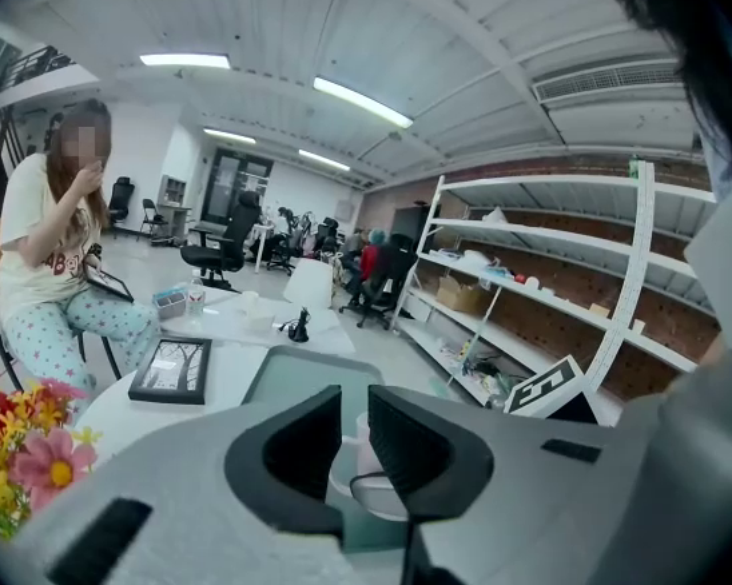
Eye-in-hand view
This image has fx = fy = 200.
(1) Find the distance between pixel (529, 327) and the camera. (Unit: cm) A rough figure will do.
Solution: About 165cm
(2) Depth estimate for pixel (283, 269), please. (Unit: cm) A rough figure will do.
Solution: About 371cm
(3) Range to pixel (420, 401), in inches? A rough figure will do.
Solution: About 4in
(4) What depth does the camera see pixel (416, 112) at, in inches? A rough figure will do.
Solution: About 87in
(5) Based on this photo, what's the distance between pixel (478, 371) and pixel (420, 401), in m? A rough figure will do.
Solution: About 1.99m
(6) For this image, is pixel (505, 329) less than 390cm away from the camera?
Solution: Yes
